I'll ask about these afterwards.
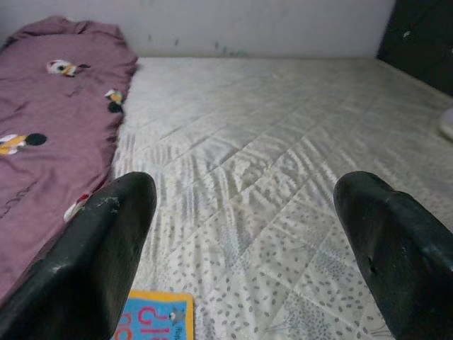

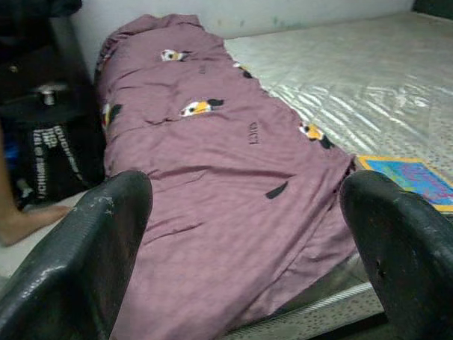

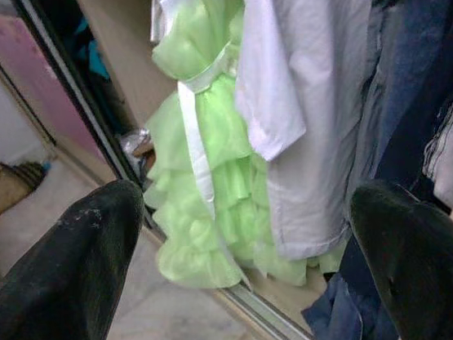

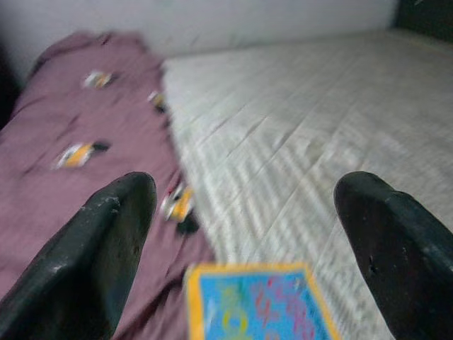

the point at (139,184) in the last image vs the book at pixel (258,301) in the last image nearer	point at (139,184) in the last image
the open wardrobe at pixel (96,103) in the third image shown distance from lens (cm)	73
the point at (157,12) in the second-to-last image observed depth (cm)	47
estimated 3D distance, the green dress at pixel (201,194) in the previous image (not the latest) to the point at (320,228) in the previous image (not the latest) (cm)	20
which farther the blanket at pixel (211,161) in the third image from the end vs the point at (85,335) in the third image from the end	blanket at pixel (211,161) in the third image from the end
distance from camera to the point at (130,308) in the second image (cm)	42
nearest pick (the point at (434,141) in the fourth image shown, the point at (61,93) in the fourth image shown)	point at (434,141) in the fourth image shown
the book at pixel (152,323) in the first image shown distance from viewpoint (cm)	36
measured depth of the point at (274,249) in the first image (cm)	48
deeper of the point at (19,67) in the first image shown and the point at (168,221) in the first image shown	point at (19,67) in the first image shown
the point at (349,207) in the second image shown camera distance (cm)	10
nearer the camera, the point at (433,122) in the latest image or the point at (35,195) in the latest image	point at (35,195) in the latest image
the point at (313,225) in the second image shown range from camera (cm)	48
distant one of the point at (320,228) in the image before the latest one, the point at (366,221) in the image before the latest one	point at (320,228) in the image before the latest one
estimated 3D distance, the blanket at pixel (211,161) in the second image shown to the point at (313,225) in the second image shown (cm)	26
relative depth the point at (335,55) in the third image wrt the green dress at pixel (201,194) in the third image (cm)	-20
